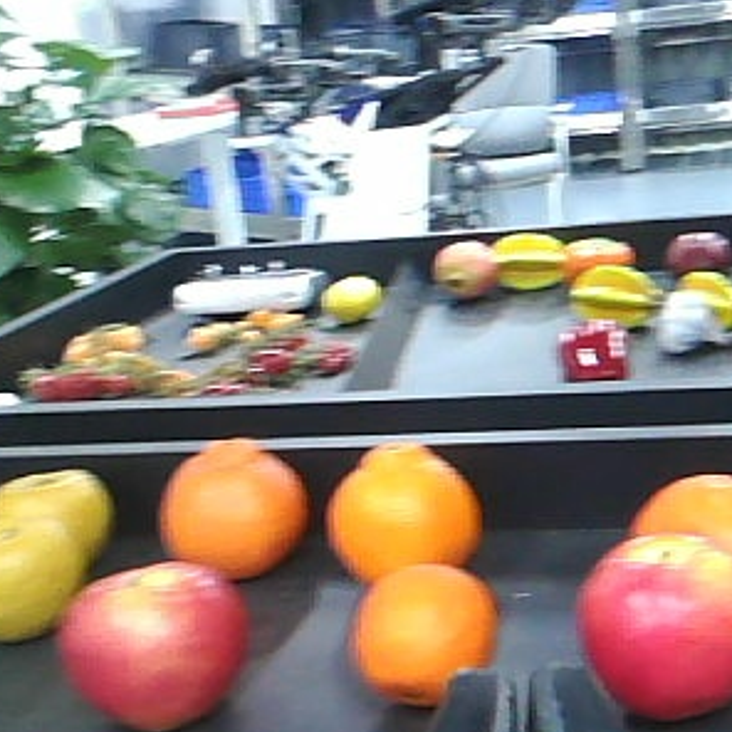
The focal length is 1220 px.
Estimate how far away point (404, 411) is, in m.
1.001
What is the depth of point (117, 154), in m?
2.508
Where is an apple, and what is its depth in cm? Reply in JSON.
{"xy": [152, 639], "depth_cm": 65.5}
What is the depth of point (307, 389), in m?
1.276
